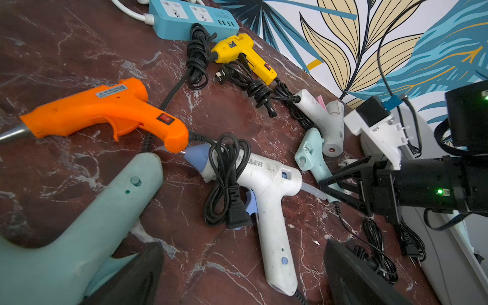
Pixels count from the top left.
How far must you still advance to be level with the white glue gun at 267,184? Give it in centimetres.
11.0 centimeters

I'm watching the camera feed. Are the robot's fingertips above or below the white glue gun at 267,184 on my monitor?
below

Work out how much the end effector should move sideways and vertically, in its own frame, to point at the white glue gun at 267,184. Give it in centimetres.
right: 2.9 centimeters; down: 4.2 centimeters

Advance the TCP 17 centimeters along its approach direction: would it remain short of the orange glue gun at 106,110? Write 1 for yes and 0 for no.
0

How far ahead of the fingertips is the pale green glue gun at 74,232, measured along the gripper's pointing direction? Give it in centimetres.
2.2 centimeters

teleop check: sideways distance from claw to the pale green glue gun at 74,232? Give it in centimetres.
left: 12.2 centimeters

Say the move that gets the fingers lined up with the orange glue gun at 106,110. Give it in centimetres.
left: 13.4 centimeters; up: 4.6 centimeters

